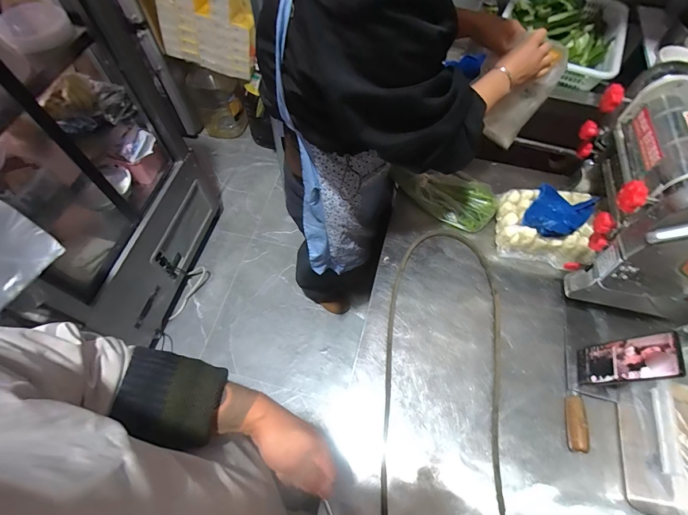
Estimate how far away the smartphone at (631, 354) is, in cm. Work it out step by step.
Edges: (577, 366), (682, 353)
Physical size across the view ≈ 18.3 cm
Size in pixels = √((682 − 577)² + (366 − 353)²) = 106 px
Focal length ≈ 340 px
Distance = focal length × physical size ÷ size in pixels = 340 × 18.3 ÷ 106 = 58.7 cm
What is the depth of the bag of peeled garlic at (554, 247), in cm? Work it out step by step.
Edges: (495, 227), (592, 227)
Physical size across the view ≈ 21.5 cm
Size in pixels = 592 − 495 = 97 px
Distance = focal length × physical size ÷ size in pixels = 340 × 21.5 ÷ 97 = 75.4 cm
